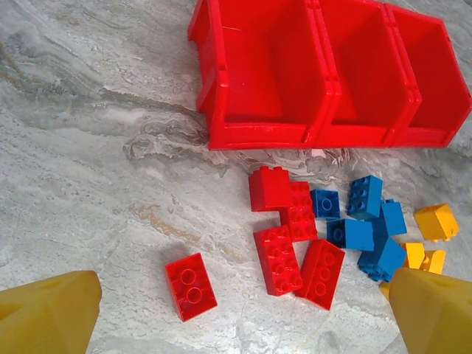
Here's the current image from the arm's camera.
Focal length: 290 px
| the brick width estimate | 0.03 meters. |
| the brick real-world length | 0.05 meters. |
